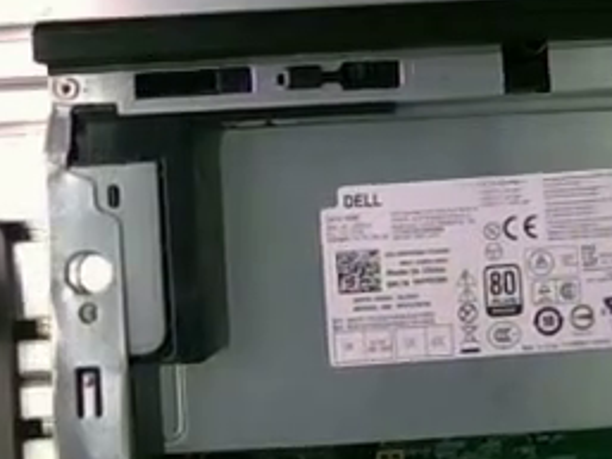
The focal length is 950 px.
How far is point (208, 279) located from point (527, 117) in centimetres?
8.4

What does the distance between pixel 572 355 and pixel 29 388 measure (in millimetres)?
242

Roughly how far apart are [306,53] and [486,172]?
51 millimetres

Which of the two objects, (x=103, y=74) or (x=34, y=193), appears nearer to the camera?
(x=103, y=74)

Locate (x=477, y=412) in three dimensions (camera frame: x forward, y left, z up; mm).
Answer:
(226, -41, -43)

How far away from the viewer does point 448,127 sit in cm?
22.2

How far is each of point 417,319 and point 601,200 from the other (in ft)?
0.171

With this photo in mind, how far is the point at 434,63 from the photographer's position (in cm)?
21.2

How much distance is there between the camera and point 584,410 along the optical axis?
0.225 meters

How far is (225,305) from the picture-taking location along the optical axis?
8.90 inches

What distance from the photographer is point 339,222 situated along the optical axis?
0.737 feet

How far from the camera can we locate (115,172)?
0.701 ft

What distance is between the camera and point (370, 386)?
0.226 meters

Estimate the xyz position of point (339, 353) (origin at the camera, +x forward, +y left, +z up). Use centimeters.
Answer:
(22.6, -0.8, -2.9)

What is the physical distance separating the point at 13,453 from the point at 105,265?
0.201 meters

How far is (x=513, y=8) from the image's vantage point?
0.691 ft

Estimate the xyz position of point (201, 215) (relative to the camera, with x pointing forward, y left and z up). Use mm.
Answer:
(221, 24, 4)

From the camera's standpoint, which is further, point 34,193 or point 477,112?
point 34,193

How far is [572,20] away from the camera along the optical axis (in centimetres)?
21.0

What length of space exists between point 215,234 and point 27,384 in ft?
0.650
